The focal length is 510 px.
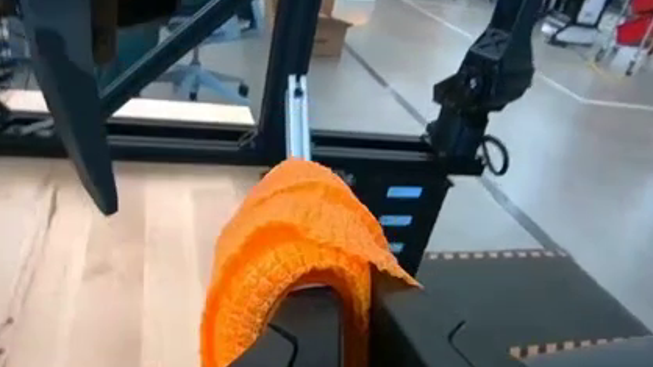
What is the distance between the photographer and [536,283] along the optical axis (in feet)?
5.89

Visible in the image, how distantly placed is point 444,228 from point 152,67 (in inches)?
65.74

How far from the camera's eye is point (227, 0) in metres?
0.49

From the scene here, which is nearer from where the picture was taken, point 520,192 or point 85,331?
point 85,331

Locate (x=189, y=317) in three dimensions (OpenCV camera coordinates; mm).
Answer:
(-100, 98, 362)

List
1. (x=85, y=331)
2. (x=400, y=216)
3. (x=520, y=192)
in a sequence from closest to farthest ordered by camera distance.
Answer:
(x=85, y=331) < (x=400, y=216) < (x=520, y=192)

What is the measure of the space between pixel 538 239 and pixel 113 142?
6.248 ft

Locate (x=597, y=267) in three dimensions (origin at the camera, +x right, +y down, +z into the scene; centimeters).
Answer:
(103.4, 32.4, 198.1)

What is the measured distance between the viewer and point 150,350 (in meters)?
0.33

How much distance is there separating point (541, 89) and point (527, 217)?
230.3 cm

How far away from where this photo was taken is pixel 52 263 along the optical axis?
378mm

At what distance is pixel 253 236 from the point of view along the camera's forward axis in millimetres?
100

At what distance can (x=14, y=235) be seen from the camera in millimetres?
397

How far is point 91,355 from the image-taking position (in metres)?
0.32

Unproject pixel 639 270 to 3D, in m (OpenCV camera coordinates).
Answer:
(1.219, 0.343, 2.025)

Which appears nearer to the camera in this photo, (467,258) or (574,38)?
(467,258)

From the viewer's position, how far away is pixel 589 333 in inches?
63.38

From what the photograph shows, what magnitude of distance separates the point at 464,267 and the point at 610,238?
84.3cm

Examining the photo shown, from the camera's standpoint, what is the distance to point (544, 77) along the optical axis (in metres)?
4.55

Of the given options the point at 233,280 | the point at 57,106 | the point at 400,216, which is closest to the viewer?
the point at 233,280

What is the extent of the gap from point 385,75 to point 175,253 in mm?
3478

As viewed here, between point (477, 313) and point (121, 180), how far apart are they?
1339 millimetres
